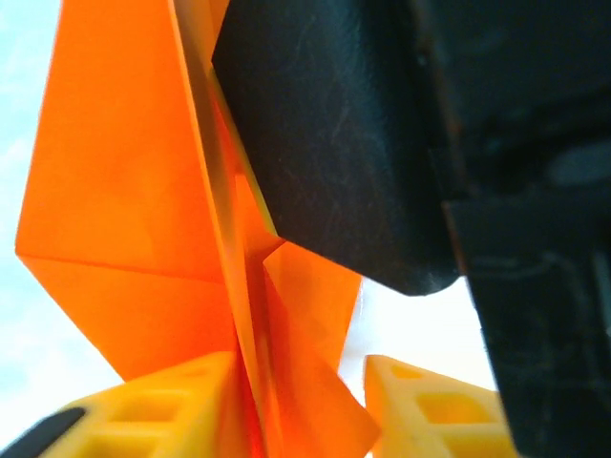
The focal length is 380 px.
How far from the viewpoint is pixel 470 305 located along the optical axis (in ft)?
0.39

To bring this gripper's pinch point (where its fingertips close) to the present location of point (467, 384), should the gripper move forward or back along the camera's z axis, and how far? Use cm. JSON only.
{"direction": "back", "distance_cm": 2.1}

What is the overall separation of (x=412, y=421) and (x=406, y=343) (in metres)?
0.06

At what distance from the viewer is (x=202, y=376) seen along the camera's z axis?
0.08 m

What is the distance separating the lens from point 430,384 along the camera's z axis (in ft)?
0.24

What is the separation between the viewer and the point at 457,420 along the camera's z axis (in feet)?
0.23

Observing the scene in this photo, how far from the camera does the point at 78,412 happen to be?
0.06 m

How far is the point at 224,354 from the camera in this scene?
87 millimetres

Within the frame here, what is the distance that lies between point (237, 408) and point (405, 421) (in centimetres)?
3.7

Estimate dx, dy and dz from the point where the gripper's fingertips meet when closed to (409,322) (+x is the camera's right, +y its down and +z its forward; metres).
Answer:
(0.034, -0.006, 0.024)

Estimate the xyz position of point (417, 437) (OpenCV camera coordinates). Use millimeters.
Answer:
(18, 31, 56)

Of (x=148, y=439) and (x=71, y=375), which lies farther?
(x=71, y=375)

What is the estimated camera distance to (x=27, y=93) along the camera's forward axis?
110mm

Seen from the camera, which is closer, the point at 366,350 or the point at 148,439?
the point at 148,439

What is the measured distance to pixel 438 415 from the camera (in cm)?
7.3

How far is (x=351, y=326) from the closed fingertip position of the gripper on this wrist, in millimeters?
29

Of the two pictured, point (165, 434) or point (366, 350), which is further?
point (366, 350)

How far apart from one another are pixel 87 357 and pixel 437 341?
110 mm

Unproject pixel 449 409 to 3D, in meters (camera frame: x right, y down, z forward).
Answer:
(0.029, 0.034, 0.071)

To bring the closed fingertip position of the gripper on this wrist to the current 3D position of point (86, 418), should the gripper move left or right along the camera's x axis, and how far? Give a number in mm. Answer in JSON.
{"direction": "left", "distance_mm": 36}

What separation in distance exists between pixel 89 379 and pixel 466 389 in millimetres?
110

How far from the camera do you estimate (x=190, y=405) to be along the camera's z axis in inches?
2.59

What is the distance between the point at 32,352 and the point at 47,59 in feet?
0.29

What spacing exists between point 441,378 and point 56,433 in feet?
0.23

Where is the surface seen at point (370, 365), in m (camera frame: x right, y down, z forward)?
(0.016, 0.029, 0.081)
